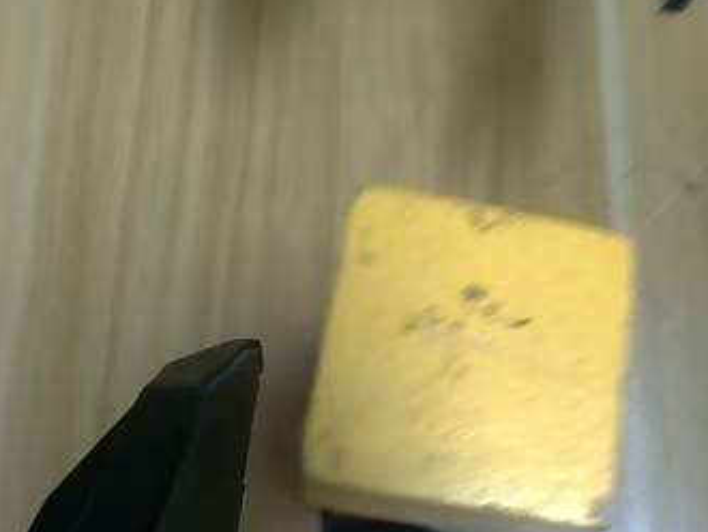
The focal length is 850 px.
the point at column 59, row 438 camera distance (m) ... 0.22
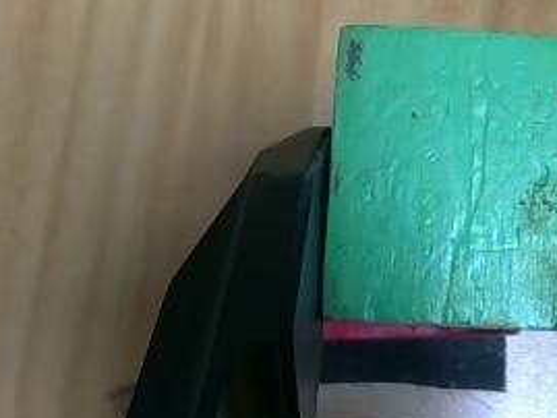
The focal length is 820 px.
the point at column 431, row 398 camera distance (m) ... 0.18
